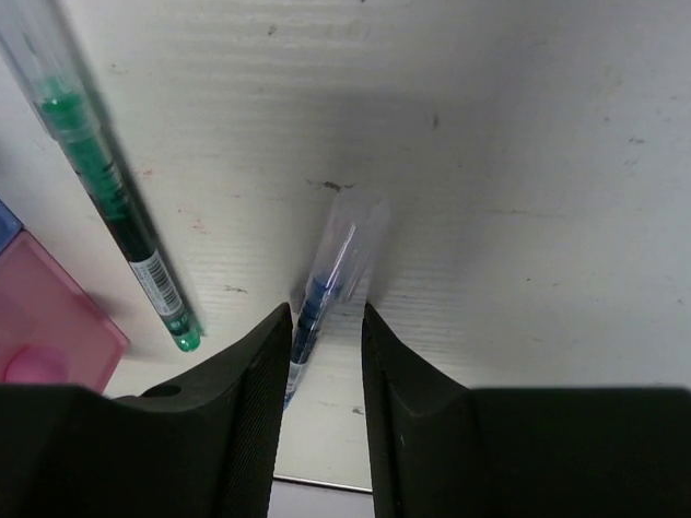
**Question:** hey which is further back, the spot at x=296, y=426 or the green pen at x=104, y=184
**Answer:** the spot at x=296, y=426

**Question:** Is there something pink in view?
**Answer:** Yes, there is a pink object at the left edge.

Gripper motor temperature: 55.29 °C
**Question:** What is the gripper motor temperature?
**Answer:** 55.29 °C

**Question:** Estimate, in the real 3D scene, the distance from the blue pen at x=336, y=266 to the green pen at x=104, y=184.
**Answer:** 2.6 inches

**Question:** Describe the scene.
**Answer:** Two black gripper fingers reach in from the bottom, on either side of a pen with blue parts and a clear cap. A green pen with a clear cap lies to the left, near a pink object with a bit of blue beside it. Everything rests on a pale surface with scattered small dark and reddish marks.

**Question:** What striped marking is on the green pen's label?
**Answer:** Barcode

